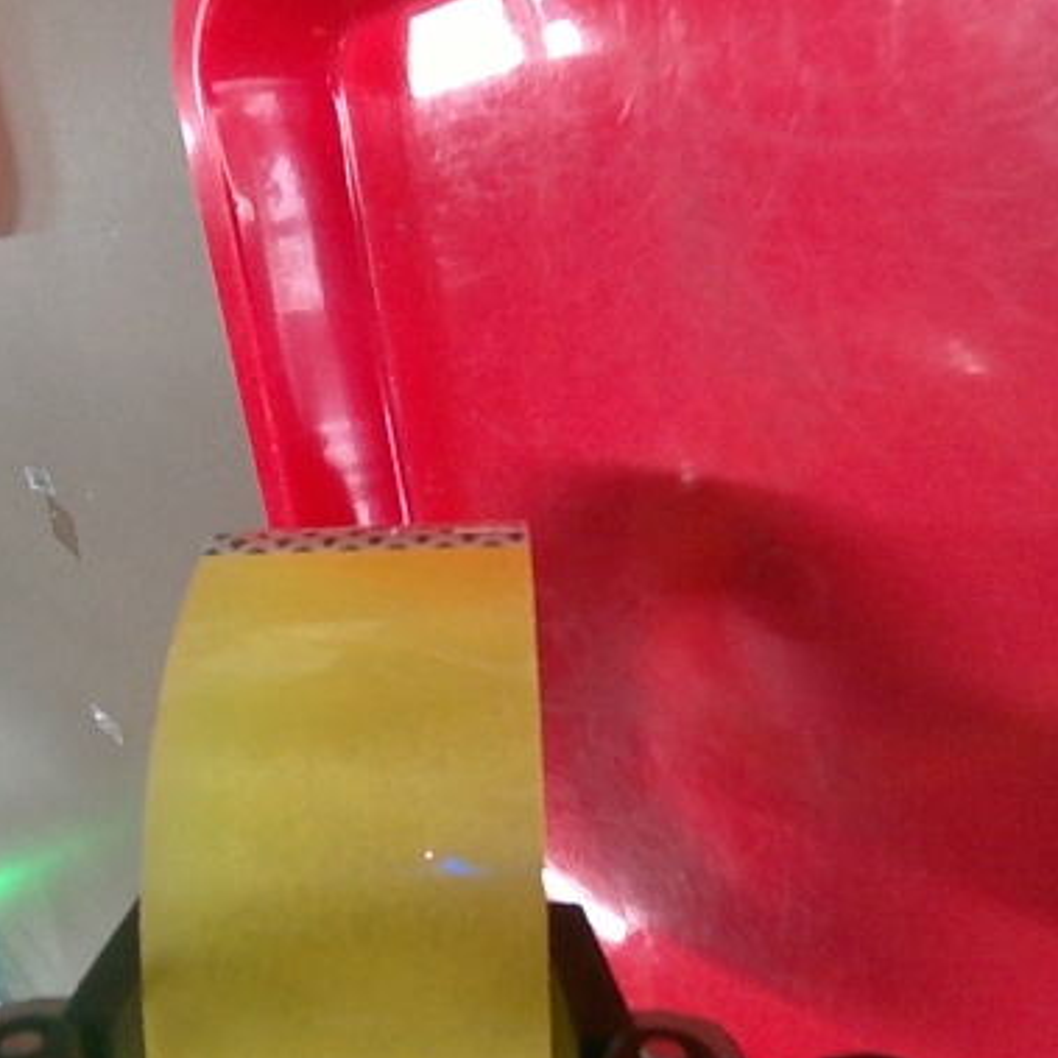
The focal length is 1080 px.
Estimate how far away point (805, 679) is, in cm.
19.5
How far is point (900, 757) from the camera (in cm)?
18.6
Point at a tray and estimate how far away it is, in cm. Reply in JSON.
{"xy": [830, 249], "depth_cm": 16.4}
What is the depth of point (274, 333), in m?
0.251
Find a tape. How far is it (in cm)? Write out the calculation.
Location: (344, 911)
Endpoints: (144, 889), (540, 872)
Apparent size = √((540 - 144)² + (889 - 872)²) = 396 px
Actual size ≈ 5.1 cm
Depth = focal length × actual size / apparent size = 1080 × 5.1 / 396 = 13.9 cm
